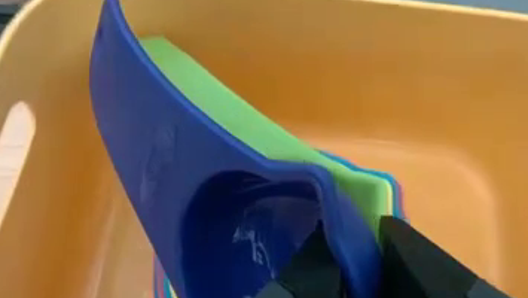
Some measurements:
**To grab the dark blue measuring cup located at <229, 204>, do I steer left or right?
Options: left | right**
left

